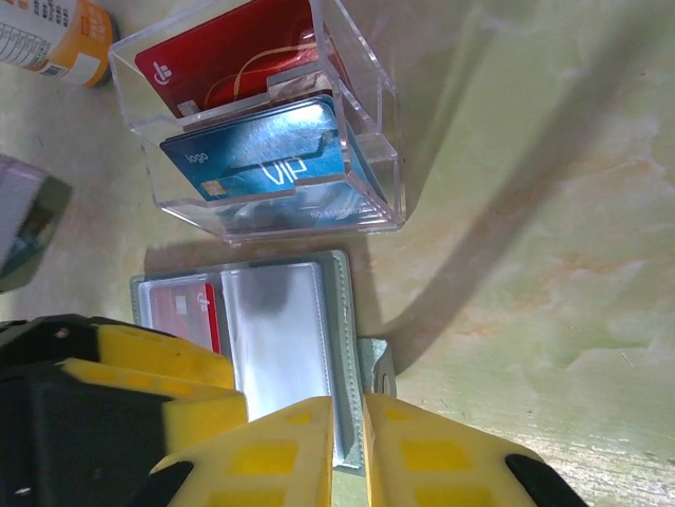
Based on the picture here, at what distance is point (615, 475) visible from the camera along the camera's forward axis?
142 mm

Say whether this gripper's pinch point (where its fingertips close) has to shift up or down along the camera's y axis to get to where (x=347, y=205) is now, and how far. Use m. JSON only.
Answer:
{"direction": "up", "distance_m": 0.056}

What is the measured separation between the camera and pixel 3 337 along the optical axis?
151mm

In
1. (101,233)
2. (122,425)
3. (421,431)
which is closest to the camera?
(421,431)

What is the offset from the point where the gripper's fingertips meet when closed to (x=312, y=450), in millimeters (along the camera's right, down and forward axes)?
(-6, -5, -26)

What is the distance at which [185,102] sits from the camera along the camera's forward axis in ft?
0.581

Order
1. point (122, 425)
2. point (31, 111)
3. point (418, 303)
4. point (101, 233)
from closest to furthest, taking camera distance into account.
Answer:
point (122, 425)
point (418, 303)
point (101, 233)
point (31, 111)

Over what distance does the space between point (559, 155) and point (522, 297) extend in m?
0.053

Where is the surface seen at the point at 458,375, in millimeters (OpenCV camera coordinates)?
(48, 50, 167)

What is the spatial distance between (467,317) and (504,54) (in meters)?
0.101

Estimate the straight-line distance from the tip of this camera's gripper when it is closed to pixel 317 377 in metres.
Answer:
0.103

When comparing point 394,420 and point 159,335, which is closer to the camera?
point 394,420

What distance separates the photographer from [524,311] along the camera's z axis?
0.154 meters

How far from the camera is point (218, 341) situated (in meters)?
0.223

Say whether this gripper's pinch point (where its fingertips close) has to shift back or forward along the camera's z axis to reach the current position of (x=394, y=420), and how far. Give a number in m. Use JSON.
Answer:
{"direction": "back", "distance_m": 0.017}

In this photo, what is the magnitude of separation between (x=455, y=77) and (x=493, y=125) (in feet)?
0.083

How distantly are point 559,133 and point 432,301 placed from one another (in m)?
0.079

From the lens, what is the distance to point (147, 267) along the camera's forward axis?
265 millimetres

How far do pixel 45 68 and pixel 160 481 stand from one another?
282mm

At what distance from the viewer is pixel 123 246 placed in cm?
27.6

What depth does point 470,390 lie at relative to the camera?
0.165 meters

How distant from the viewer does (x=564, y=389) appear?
148 millimetres

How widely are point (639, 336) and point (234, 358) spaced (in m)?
0.179

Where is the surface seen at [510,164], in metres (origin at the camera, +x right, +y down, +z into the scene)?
(0.064, -0.034, 0.154)

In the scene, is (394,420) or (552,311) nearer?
(394,420)

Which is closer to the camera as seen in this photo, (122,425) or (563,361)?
(122,425)

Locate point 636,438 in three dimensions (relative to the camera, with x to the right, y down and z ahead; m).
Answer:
(0.101, 0.063, 0.138)
